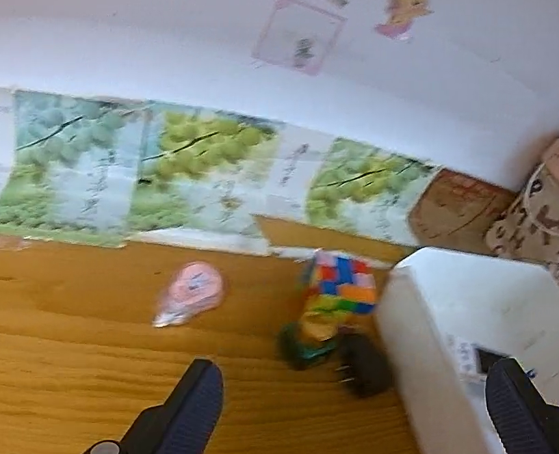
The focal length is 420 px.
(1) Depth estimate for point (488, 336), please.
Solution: 46.2 cm
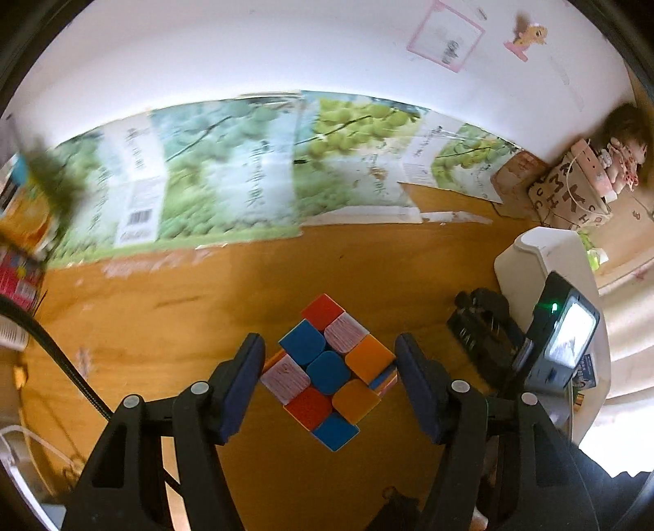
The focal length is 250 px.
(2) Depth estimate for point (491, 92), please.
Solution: 20.4 cm
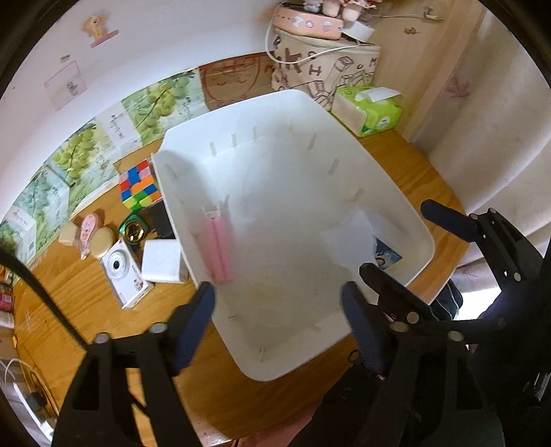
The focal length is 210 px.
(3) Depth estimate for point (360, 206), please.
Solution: 30.1 cm
